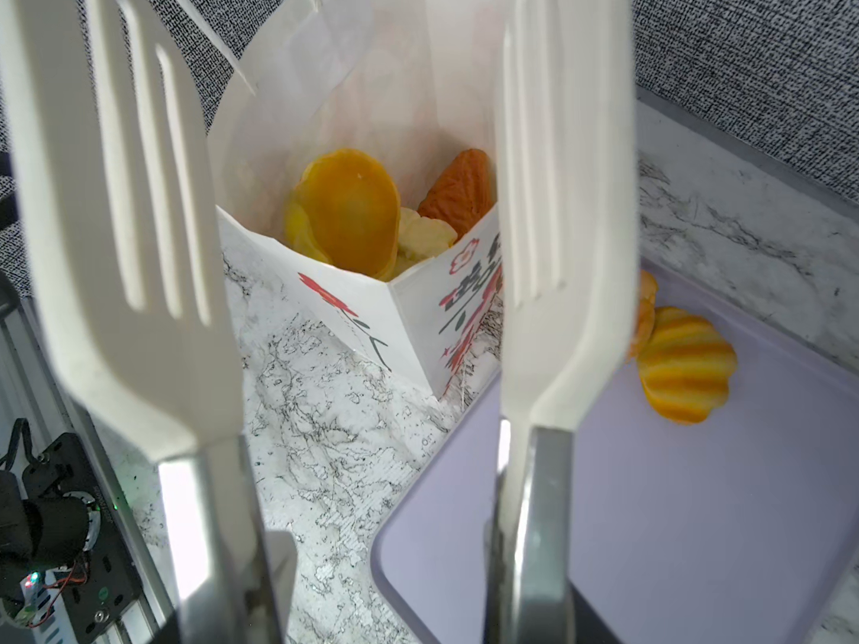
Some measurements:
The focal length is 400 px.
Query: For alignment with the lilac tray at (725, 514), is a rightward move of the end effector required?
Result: yep
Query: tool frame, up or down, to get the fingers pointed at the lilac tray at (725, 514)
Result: Down.
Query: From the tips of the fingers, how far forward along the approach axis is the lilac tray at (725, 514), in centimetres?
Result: Roughly 15.7 centimetres.
